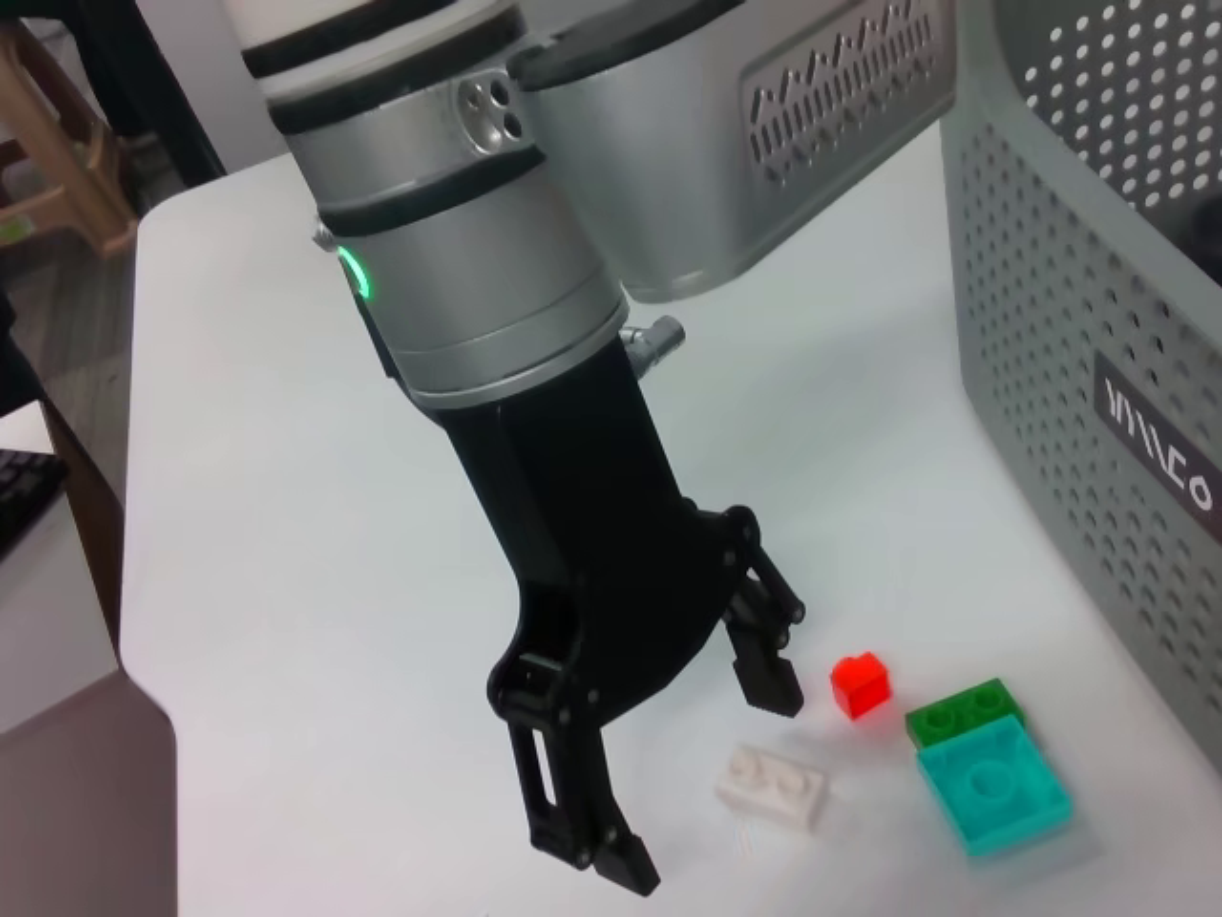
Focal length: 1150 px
(1) Does a 4 cm opening suffice to grasp the white brick at 774,784 across its width? (yes/no)
Solution: Yes.
(2) 3 cm of clearance, enough for the small red brick at 860,681? (yes/no)
Solution: Yes.
(3) Can you estimate how long the white brick at 774,784 is (cm)?
Solution: 3.3 cm.
